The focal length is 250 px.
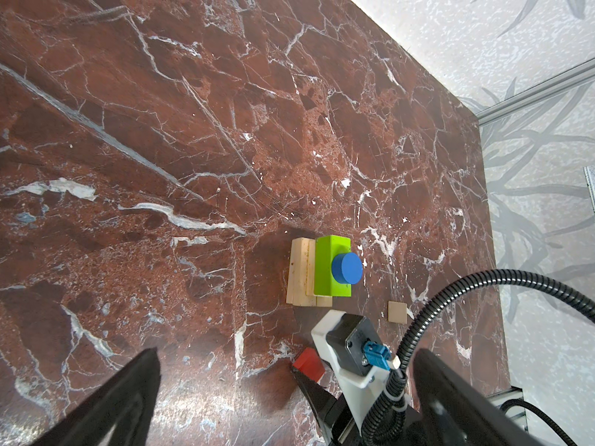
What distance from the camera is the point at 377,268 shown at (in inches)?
16.52

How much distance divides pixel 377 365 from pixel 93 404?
0.172 metres

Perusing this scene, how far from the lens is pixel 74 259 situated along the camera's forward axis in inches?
8.00

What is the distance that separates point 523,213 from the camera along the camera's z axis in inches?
28.28

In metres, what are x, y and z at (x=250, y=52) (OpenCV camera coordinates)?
(-0.066, -0.219, 0.341)

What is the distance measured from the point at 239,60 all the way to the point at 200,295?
0.282 metres

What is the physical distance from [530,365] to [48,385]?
36.76 inches

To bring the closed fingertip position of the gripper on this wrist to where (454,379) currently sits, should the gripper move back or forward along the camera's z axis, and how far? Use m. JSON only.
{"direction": "back", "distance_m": 0.017}

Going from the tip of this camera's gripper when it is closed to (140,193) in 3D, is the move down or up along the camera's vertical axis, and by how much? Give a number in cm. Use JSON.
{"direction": "up", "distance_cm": 7.8}

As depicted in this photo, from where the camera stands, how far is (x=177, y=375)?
0.233 m

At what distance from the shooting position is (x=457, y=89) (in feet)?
2.429

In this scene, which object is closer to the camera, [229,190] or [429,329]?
[229,190]

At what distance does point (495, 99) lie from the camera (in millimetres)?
771

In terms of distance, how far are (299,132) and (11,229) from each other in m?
0.318

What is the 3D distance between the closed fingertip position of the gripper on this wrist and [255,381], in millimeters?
216

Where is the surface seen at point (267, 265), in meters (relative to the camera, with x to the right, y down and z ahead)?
(-0.038, 0.048, 0.304)

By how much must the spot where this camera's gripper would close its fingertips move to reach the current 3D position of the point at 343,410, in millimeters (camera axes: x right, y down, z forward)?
(45, 105, 130)

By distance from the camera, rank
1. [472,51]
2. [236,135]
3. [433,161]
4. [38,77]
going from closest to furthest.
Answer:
1. [38,77]
2. [236,135]
3. [433,161]
4. [472,51]

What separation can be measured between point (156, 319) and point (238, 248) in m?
0.103

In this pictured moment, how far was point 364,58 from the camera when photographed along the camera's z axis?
49.7 cm

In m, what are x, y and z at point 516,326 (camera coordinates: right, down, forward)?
(0.580, 0.258, 0.686)

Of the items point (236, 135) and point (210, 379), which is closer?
point (210, 379)

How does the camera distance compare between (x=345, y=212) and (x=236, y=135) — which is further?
(x=345, y=212)

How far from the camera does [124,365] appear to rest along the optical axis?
21.1 centimetres

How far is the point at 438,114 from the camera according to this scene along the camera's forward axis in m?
0.648

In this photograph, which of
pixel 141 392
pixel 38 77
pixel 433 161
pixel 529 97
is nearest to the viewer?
pixel 141 392

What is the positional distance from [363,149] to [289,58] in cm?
18.5
